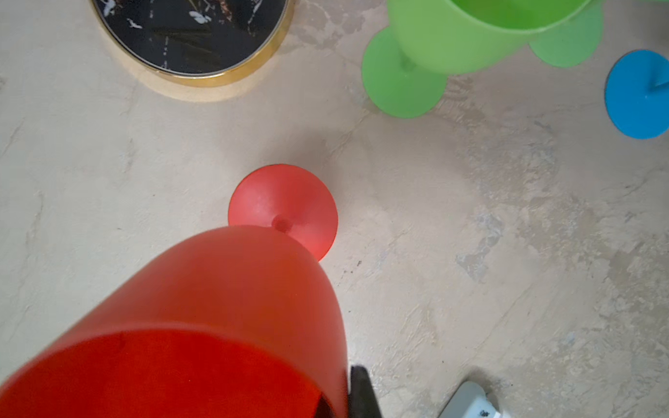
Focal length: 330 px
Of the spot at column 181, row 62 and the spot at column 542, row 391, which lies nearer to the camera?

The spot at column 181, row 62 is in front.

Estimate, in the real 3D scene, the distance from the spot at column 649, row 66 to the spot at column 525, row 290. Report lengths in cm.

Approximately 22.3 centimeters.

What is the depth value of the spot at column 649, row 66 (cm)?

About 28.7 centimeters.

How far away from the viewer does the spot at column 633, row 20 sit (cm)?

I'd estimate 28.7 centimeters.

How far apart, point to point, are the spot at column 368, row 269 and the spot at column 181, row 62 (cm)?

About 21.4 centimeters apart.

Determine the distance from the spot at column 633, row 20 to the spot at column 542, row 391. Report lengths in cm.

Straight line: 32.9 centimeters.

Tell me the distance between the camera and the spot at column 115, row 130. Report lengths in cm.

I'd say 27.2 centimeters.

